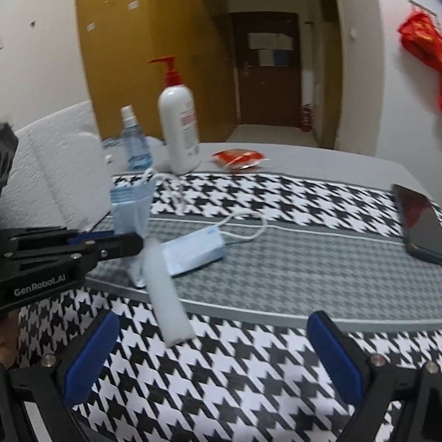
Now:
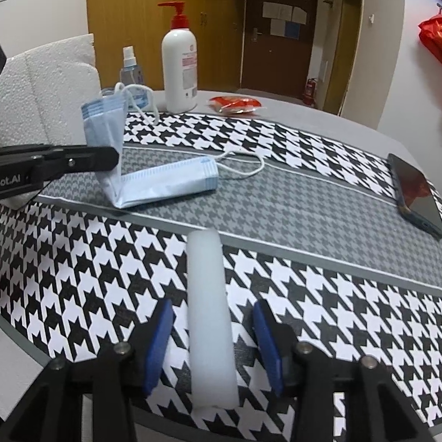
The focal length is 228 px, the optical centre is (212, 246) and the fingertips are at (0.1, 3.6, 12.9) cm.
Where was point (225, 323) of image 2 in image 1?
[248, 395]
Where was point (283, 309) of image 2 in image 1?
[299, 376]
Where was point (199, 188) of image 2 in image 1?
[208, 260]
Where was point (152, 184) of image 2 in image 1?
[167, 261]
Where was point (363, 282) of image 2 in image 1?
[374, 336]
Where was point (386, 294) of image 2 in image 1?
[396, 342]
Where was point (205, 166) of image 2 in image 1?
[211, 237]
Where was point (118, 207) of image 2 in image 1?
[138, 287]
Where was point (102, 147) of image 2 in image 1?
[129, 234]
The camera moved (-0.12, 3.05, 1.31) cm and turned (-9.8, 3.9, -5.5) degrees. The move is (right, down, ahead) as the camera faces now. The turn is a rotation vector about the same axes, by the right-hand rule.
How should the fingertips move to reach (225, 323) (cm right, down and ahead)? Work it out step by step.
In image 1: (248, 395)
Lens distortion: too large to triangulate
Depth ≈ 11.4 cm
Right of the camera ≈ 0.7 cm
Down from the camera ≈ 4.1 cm
From the fingertips = (right, down, depth) - fingertips = (0.7, 4.1, 11.4) - (0.1, 3.6, 12.9) = (0.6, 0.5, -1.5) cm
Is that point where the fingertips would close? yes
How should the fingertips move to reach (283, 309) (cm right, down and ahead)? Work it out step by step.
In image 1: (299, 376)
Lens distortion: too large to triangulate
Depth ≈ 12.9 cm
Right of the camera ≈ 4.3 cm
Down from the camera ≈ 3.8 cm
From the fingertips = (right, down, depth) - fingertips = (4.3, 3.8, 12.9) - (0.1, 3.6, 12.9) = (4.2, 0.2, 0.0) cm
Is that point where the fingertips would close? maybe
